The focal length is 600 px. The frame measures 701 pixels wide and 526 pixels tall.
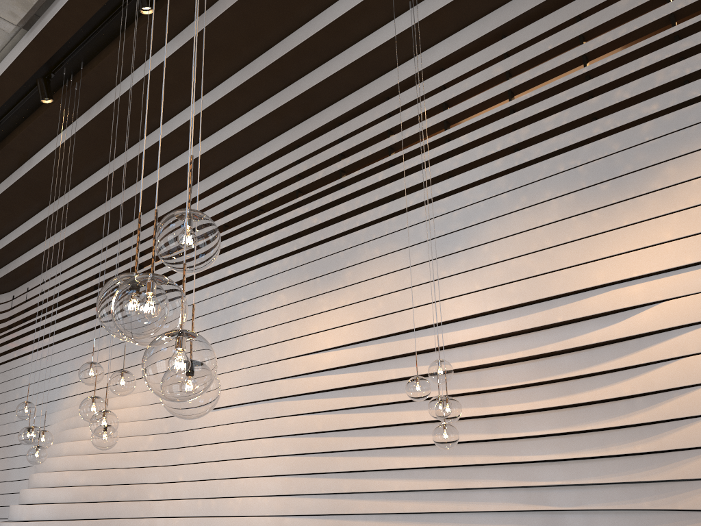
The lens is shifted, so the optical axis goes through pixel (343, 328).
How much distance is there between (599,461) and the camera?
4285mm

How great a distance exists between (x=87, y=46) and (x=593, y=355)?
567 centimetres

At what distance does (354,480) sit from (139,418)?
3.08 meters

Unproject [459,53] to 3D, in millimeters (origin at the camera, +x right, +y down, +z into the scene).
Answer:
(1000, -2367, 5192)

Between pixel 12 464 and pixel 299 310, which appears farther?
pixel 12 464

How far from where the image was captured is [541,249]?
432 cm

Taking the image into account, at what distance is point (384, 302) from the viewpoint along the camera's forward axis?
514 centimetres

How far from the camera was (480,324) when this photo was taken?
4.57 m

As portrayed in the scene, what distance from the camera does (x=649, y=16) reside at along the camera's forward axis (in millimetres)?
4197

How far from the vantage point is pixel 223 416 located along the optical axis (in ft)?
20.4

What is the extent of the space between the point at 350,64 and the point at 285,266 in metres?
1.98

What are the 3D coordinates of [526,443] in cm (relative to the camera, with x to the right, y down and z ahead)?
(140, 88, 461)

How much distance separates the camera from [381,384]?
5.18m

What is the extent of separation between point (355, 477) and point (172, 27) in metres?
4.55

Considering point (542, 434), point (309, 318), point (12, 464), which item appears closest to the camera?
point (542, 434)

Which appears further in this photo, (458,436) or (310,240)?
(310,240)

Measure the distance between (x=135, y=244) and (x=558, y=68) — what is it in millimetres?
5944

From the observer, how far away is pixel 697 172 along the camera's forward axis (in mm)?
3748

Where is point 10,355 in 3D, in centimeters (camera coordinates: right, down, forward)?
(-552, 44, 1001)

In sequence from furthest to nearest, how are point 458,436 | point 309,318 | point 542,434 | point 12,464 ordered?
point 12,464
point 309,318
point 542,434
point 458,436

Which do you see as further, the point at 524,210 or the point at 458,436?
the point at 524,210

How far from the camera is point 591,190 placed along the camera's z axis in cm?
416

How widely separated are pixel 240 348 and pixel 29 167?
13.3ft
